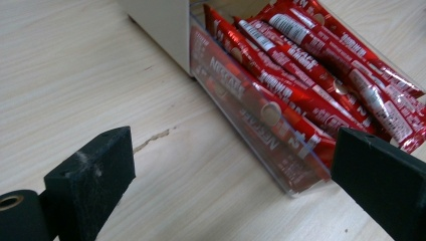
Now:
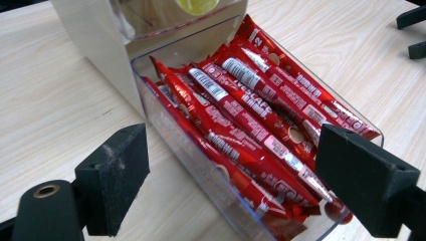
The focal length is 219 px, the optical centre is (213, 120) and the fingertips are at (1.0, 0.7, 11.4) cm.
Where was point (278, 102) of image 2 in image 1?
[327, 53]
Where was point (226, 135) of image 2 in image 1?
[278, 75]
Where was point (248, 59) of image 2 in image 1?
[295, 17]
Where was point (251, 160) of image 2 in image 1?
[304, 97]
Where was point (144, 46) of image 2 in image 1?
out of view
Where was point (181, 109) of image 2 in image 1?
[232, 55]
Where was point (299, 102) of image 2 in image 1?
[346, 57]
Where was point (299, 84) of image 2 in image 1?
[344, 43]
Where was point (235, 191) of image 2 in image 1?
[286, 126]
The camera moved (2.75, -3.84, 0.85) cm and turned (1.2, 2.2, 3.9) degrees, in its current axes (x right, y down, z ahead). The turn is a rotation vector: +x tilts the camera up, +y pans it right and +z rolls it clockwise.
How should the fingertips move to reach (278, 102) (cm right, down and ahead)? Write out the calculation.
Same point in image 1: (327, 53)
Lens distortion: small
Corrected for the turn = (327, 53) rotated by (-1.2, -2.2, -3.9) degrees = (311, 52)
Shift in y = 52 − 102 = -50 px
Pixels from centre = 52 − 120 = -68 px
Depth = (focal length × move down − pixels from centre × move ahead) ÷ shift = (219 × (-3.84) − (-68) × 0.85) ÷ (-50) = (-840.96 − (-57.8)) ÷ (-50) = -783.16 ÷ (-50) = 15.7 cm
Right of the camera = (x − centre x) × depth ÷ focal length = (278 − 213) × 15.7 ÷ 219 = 4.7 cm
Down from the camera = (y − centre y) × depth ÷ focal length = (102 − 120) × 15.7 ÷ 219 = -1.3 cm
Offset = (right, down, depth) − fingertips = (4.7, -1.3, 15.7) − (1.0, 0.7, 11.4) = (3.7, -2.0, 4.3) cm
Would the fingertips close on that exact spot? no
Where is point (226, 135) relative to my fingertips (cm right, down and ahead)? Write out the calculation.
Same point in image 1: (278, 75)
Lens distortion: small
Corrected for the turn = (278, 75) rotated by (-1.2, -2.2, -3.9) degrees = (266, 76)
Shift in y = 76 − 135 = -59 px
Pixels from centre = 76 − 120 = -44 px
Depth = (focal length × move down − pixels from centre × move ahead) ÷ shift = (219 × (-3.84) − (-44) × 0.85) ÷ (-59) = (-840.96 − (-37.4)) ÷ (-59) = -803.56 ÷ (-59) = 13.6 cm
Right of the camera = (x − centre x) × depth ÷ focal length = (226 − 213) × 13.6 ÷ 219 = 0.8 cm
Down from the camera = (y − centre y) × depth ÷ focal length = (135 − 120) × 13.6 ÷ 219 = 0.9 cm
Offset = (right, down, depth) − fingertips = (0.8, 0.9, 13.6) − (1.0, 0.7, 11.4) = (-0.2, 0.2, 2.2) cm
Would the fingertips close on that exact spot? no
